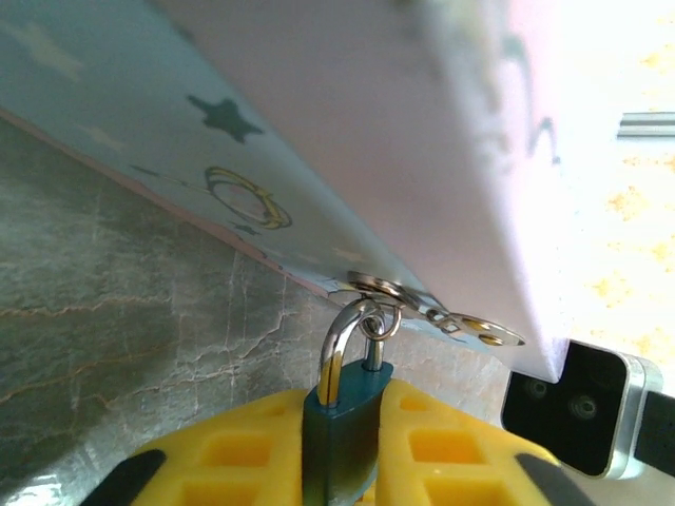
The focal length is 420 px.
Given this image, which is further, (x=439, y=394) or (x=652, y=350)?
(x=652, y=350)

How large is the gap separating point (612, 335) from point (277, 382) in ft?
2.143

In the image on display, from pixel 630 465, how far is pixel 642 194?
66.5 centimetres

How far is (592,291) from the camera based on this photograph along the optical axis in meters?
0.641

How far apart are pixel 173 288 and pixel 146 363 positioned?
0.017 m

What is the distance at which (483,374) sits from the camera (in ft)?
1.300

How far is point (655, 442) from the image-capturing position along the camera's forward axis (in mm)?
128

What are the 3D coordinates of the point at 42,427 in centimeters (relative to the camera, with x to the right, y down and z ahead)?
(-5.4, 3.2, 7.6)

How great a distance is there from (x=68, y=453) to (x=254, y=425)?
0.132 ft

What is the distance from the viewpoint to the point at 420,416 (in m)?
0.075

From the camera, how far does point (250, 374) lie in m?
0.121

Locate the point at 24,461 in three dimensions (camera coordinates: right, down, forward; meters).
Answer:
(-0.056, 0.038, 0.075)

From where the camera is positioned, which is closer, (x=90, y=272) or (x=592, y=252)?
(x=90, y=272)

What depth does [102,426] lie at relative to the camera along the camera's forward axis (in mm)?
86

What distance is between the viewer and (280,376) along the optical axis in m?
0.133

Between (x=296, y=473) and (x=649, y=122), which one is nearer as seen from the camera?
(x=296, y=473)

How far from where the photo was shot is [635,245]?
0.630 m

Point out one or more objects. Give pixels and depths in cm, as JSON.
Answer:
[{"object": "small teal-blue padlock", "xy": [348, 416], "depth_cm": 8.1}]
